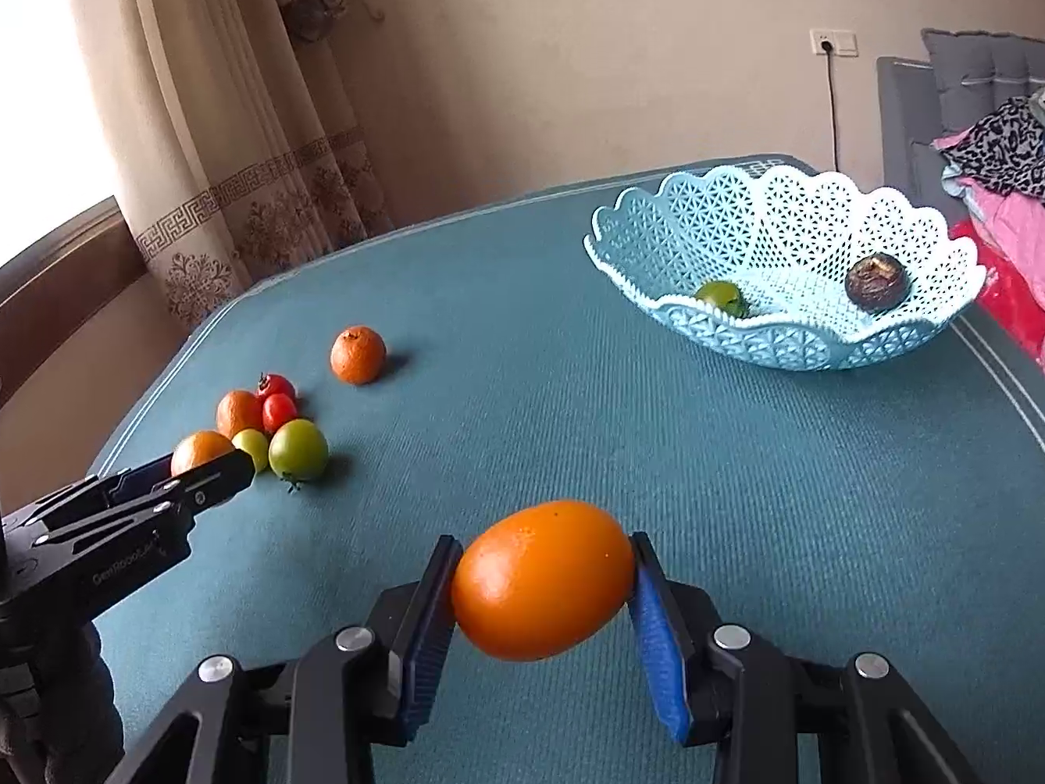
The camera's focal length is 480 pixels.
From the image, the width of the orange fruit at column 549, row 572 is estimated at 4.2 cm.
Comparing how far the light blue lattice basket and the dark wrinkled fruit at column 879, row 283 are from the camera, the nearer is the dark wrinkled fruit.
